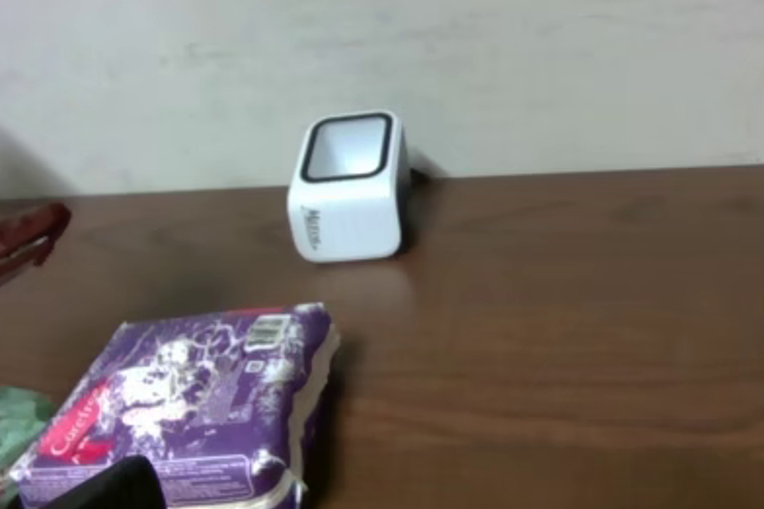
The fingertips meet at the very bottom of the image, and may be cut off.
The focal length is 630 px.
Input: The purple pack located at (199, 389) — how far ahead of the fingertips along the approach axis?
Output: 0.18 meters.
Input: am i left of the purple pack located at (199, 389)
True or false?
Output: False.
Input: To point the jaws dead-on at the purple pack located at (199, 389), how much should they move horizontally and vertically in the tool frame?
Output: 0.13 meters left and 0.11 meters down.
